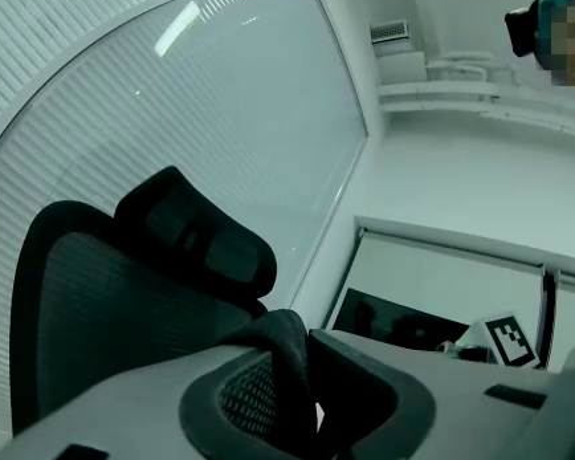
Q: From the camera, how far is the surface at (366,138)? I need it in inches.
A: Estimated at 57.6 inches.
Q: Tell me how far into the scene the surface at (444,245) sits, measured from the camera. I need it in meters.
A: 1.184 meters or so.
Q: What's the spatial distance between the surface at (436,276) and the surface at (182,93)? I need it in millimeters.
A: Approximately 1582 millimeters.
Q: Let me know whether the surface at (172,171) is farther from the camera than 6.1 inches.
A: yes
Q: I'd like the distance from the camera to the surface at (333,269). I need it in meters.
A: Estimated at 1.332 meters.
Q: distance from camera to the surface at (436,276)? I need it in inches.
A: Looks like 43.6 inches.
